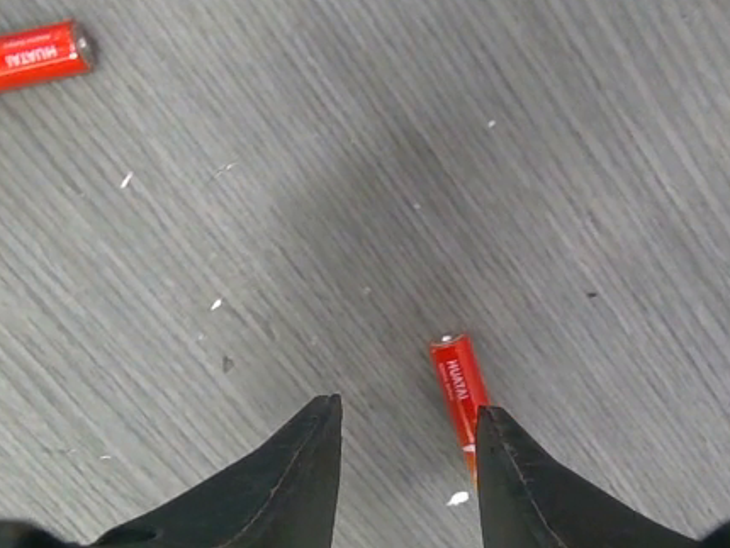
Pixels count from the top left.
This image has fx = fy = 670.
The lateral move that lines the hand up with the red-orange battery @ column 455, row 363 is 12 mm right.
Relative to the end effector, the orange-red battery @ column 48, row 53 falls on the left.
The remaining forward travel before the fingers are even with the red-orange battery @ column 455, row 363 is 15 mm.
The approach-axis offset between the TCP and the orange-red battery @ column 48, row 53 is 48 mm.
